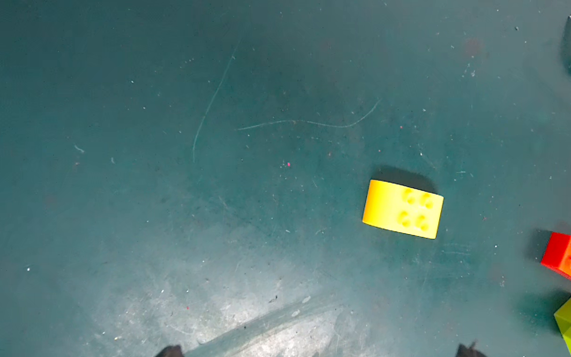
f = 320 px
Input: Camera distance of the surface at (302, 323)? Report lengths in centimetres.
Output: Looks like 23.2 centimetres.
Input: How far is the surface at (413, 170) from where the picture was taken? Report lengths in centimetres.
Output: 24.5 centimetres or so.
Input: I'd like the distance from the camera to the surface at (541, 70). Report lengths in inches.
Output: The camera is 10.4 inches from the surface at (541, 70).
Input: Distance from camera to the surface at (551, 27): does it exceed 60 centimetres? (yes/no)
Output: No.
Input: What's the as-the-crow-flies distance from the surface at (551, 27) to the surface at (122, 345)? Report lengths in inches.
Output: Roughly 16.5 inches in a straight line.
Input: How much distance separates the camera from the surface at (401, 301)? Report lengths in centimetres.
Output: Maybe 24.6 centimetres.
